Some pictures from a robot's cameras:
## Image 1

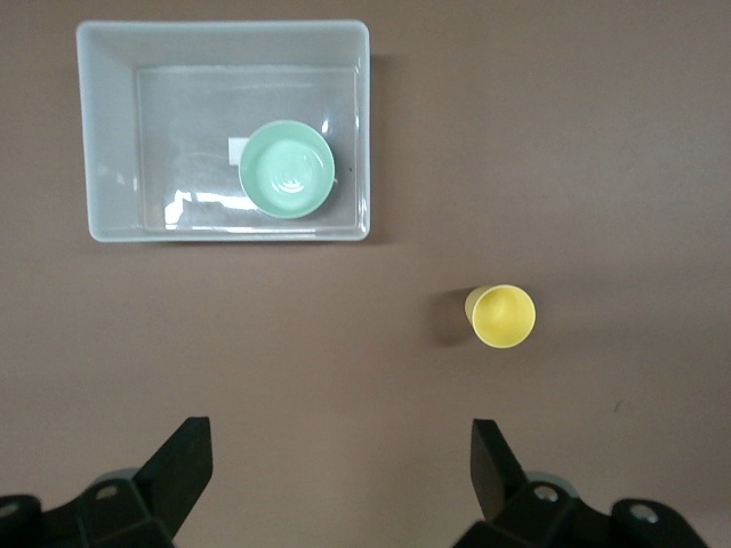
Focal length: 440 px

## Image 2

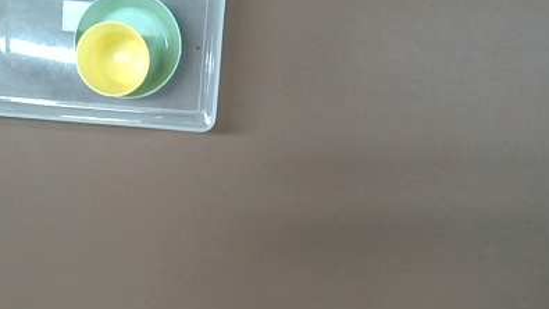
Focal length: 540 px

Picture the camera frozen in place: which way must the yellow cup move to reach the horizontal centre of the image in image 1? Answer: left
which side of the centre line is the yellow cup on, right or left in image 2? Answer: left
